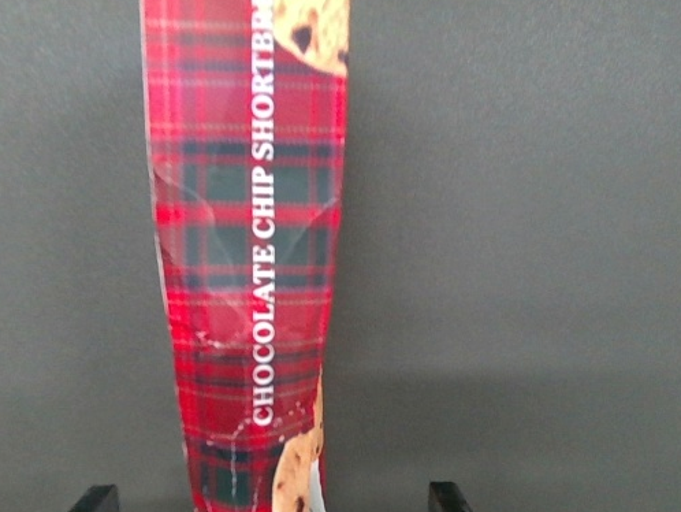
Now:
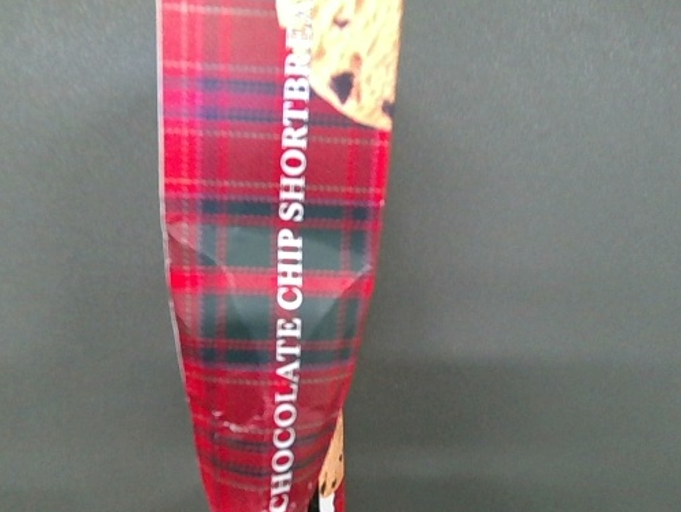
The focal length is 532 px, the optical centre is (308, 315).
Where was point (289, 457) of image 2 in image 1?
moved
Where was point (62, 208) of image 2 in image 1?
[33, 172]
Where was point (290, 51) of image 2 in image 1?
moved
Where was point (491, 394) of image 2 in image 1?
[451, 346]
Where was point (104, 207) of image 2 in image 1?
[73, 170]
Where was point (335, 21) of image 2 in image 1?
moved
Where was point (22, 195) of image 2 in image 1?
out of view
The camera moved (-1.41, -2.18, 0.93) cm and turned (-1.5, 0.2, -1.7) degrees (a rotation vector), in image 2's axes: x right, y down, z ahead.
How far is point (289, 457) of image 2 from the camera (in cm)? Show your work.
Same point in image 1: it moved, so can't triangulate
Estimated depth ≈ 9.3 cm
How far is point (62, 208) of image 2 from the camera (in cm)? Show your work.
Same point in image 1: (33, 172)
Lens distortion: small
With the camera's turn undone = (33, 172) rotated by (1.5, -0.2, 1.7) degrees = (33, 148)
Parallax in y = 148 − 208 = -60 px
Pixels from centre = 148 − 315 = -167 px
Depth = (focal length × move down − pixels from centre × move ahead) ÷ parallax = (532 × (-2.18) − (-167) × 0.93) ÷ (-60) = (-1159.76 − (-155.31)) ÷ (-60) = -1004.45 ÷ (-60) = 16.7 cm
